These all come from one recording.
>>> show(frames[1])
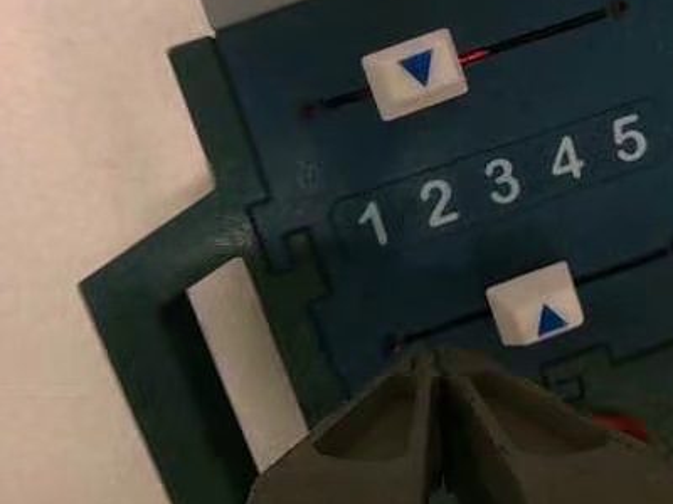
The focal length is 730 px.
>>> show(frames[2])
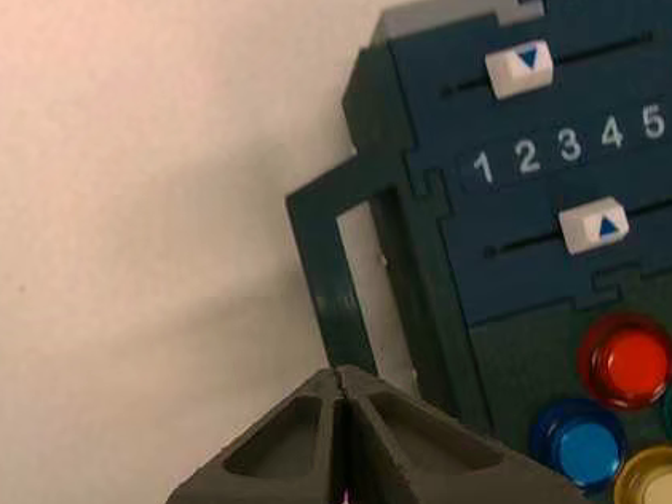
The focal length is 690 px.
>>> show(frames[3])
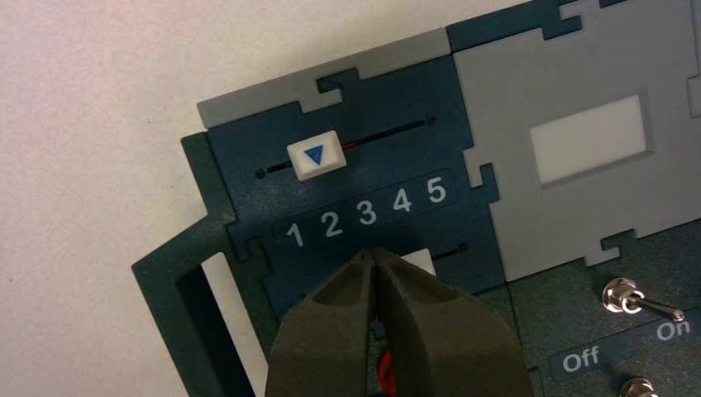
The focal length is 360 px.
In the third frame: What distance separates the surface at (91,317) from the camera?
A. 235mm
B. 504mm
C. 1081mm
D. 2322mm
A
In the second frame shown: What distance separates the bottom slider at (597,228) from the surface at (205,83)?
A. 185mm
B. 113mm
A
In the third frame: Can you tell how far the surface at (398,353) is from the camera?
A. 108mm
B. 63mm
A
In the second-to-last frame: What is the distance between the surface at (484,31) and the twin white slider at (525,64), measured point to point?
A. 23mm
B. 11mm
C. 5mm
A
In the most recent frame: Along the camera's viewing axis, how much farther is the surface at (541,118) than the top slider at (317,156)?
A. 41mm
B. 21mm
B
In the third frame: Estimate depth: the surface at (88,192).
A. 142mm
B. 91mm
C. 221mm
C
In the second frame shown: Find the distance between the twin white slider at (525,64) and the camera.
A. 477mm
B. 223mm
B
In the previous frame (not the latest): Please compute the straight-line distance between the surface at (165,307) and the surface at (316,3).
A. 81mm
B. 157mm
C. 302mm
B
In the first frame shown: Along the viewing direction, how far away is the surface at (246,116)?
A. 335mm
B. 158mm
B
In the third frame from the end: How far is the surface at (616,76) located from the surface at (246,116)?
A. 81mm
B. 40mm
A
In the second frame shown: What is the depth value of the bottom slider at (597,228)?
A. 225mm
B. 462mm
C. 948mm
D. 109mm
A
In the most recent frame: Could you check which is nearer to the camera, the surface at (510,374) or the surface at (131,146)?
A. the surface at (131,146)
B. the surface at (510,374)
B
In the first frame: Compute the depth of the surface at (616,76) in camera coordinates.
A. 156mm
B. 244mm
A
